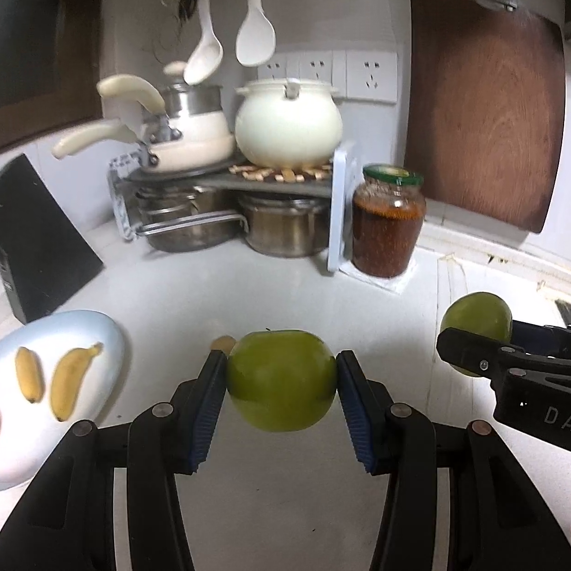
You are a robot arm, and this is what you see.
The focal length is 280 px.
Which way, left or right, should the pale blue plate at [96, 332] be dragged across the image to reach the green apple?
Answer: right
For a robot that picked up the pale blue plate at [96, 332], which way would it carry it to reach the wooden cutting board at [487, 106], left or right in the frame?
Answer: right
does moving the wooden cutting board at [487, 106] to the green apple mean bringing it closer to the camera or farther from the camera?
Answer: closer
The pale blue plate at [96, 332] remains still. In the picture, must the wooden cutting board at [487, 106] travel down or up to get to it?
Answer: down
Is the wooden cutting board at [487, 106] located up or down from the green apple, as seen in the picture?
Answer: up
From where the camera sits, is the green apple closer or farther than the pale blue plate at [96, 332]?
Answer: closer
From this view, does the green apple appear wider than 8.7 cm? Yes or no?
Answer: no
